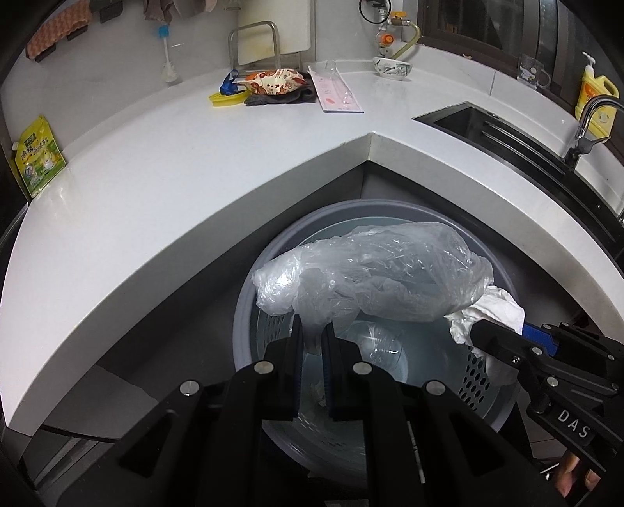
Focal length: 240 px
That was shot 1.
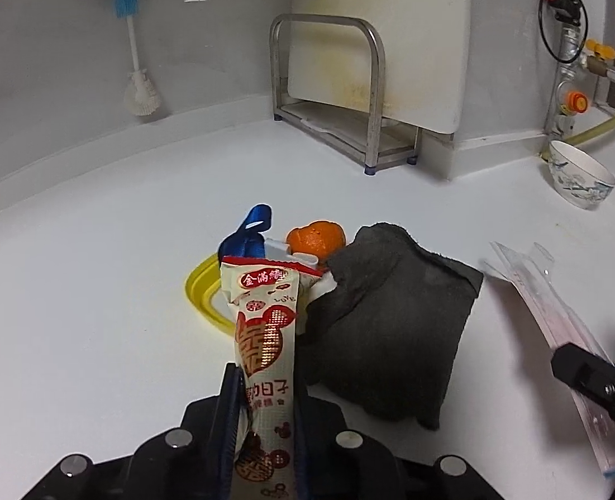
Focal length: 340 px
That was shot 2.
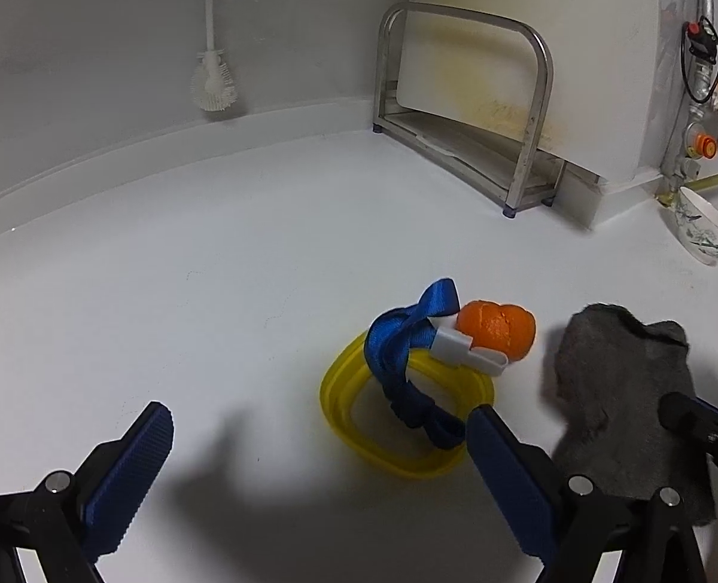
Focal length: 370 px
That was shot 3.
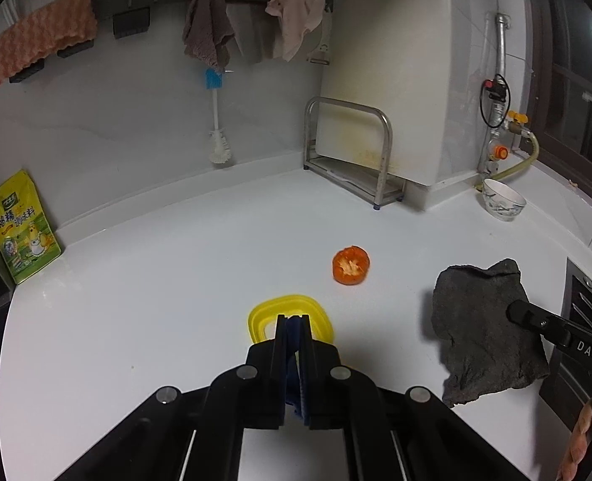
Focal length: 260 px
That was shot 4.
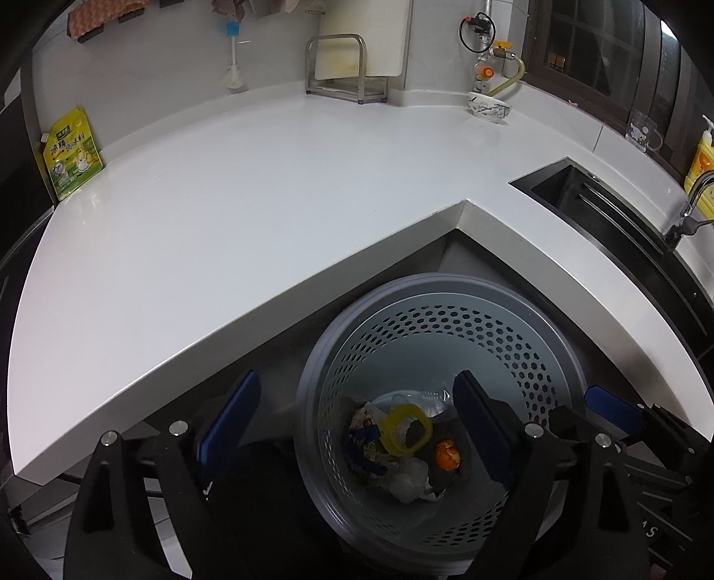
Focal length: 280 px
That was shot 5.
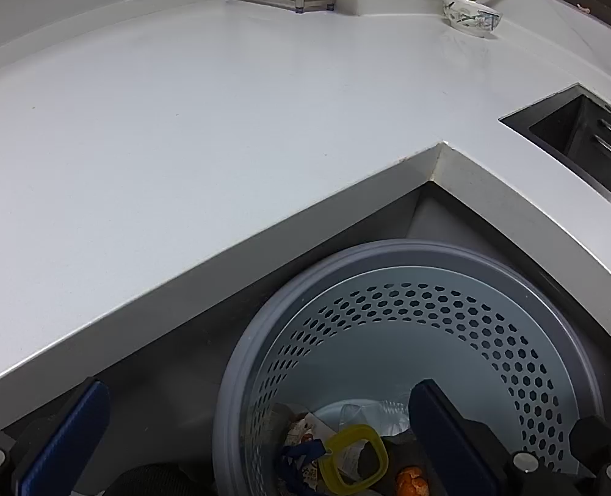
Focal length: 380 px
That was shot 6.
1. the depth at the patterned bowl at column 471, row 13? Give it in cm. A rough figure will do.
~52 centimeters.
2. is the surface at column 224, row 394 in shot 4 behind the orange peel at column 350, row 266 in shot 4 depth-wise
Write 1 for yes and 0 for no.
0
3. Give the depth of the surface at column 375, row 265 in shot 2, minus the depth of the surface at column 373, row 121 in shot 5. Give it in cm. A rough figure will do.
-17 centimeters.
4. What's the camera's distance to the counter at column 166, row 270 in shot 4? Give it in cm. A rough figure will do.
~30 centimeters.
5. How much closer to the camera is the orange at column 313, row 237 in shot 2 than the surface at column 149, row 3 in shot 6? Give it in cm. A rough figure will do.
30 centimeters.
